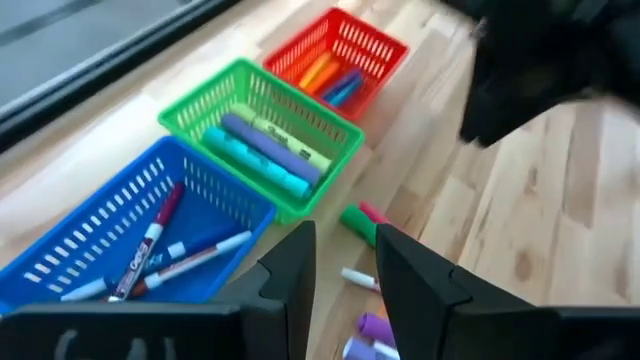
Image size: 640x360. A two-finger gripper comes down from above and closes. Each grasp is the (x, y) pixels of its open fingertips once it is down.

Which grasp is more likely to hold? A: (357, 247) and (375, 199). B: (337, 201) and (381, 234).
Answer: A

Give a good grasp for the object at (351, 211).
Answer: [[348, 250], [376, 193]]

